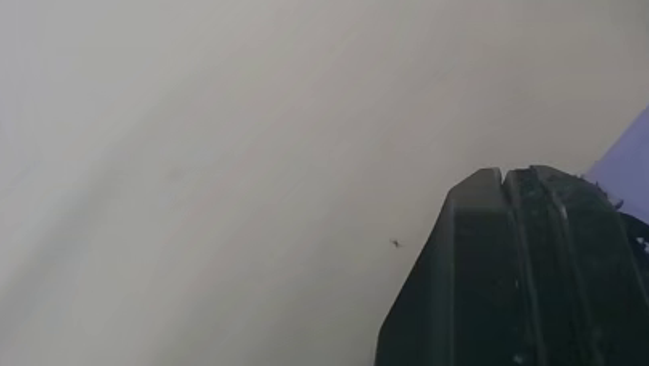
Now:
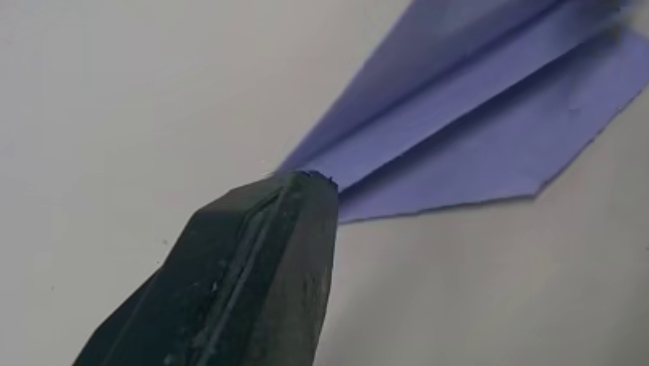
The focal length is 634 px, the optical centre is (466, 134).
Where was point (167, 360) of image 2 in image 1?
on the gripper
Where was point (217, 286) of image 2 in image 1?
on the gripper
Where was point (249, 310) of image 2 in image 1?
on the gripper
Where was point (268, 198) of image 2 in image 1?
on the gripper
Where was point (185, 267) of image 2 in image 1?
on the gripper
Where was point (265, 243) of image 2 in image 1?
on the gripper
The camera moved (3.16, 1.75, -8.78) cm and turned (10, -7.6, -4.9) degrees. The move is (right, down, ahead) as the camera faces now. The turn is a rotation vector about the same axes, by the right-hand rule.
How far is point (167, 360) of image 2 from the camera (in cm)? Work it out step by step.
Same point in image 1: it moves with the camera, so can't triangulate
Depth by eye ≈ 5.6 cm
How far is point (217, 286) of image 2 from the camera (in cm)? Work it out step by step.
Same point in image 1: it moves with the camera, so can't triangulate
Depth by eye ≈ 6.3 cm
